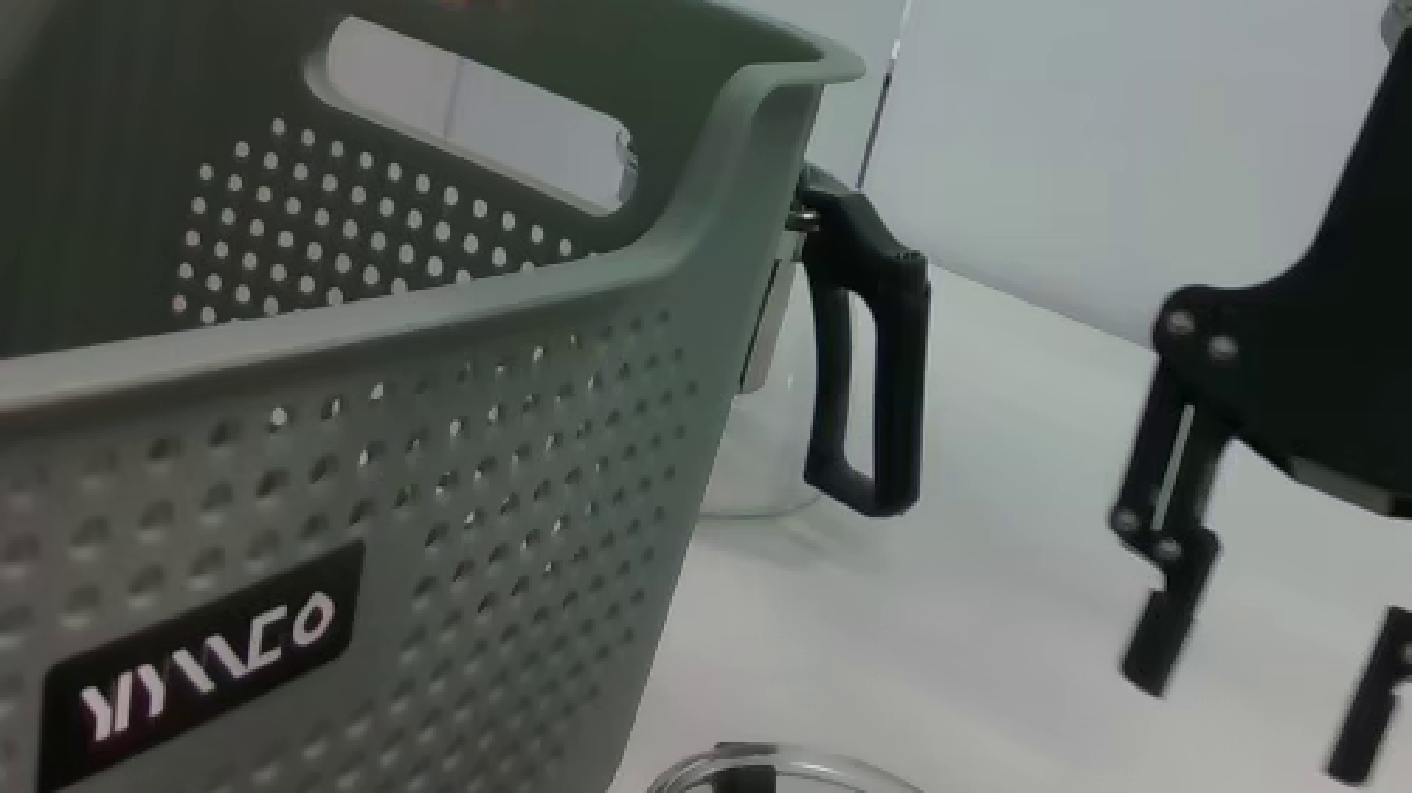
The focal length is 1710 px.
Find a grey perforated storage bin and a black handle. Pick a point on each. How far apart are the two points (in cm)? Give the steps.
Grey perforated storage bin: pixel (341, 563), depth ≈ 28.0 cm
Black handle: pixel (853, 254), depth ≈ 56.8 cm
Difference across the image ≈ 9.1 cm
Depth difference = 56.8 - 28.0 = 28.8 cm
Total distance = √(difference across the image² + depth difference²) = √(9.1² + 28.8²) = 30.2 cm
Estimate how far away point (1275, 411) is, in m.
0.352
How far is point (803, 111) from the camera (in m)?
0.362
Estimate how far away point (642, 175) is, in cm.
43.4
